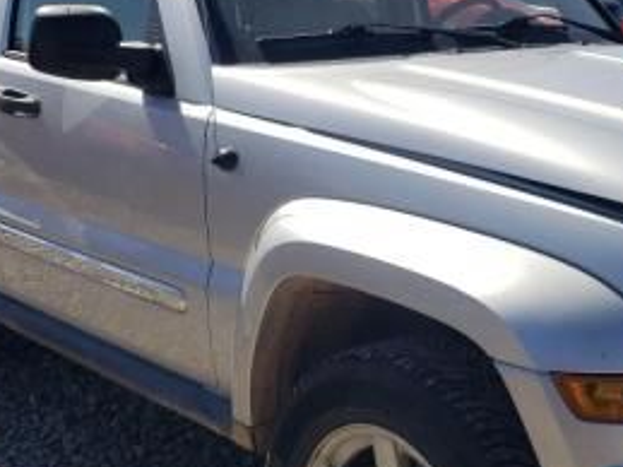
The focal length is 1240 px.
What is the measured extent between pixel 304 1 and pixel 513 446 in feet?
4.92

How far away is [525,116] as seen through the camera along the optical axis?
8.61 feet

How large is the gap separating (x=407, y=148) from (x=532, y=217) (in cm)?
38

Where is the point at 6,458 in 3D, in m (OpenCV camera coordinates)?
(-1.02, 0.75, 4.24)

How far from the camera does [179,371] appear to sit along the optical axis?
3.31 m

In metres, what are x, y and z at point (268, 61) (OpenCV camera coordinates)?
(-0.11, -0.44, 3.14)

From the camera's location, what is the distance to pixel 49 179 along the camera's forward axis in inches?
143

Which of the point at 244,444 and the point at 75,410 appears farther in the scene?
the point at 75,410

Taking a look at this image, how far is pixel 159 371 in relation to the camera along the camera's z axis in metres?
3.38

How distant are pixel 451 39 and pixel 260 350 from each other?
1.11m

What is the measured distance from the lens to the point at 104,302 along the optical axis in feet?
11.5

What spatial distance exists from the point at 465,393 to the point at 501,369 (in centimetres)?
16

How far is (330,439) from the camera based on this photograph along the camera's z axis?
268 cm

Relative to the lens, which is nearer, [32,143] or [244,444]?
[244,444]

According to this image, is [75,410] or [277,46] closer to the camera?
[277,46]

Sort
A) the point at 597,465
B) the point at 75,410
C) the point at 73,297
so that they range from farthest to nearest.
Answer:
the point at 75,410 > the point at 73,297 > the point at 597,465

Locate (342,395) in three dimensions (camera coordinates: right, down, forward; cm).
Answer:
(7, 34, 260)

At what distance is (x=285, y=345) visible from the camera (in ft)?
9.55

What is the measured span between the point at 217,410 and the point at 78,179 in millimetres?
821

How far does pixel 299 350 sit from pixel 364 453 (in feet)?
1.06

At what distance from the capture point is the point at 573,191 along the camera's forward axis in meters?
2.35

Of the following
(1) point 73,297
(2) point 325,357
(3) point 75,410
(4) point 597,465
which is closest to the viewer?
(4) point 597,465

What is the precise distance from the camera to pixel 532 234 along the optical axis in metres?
2.34
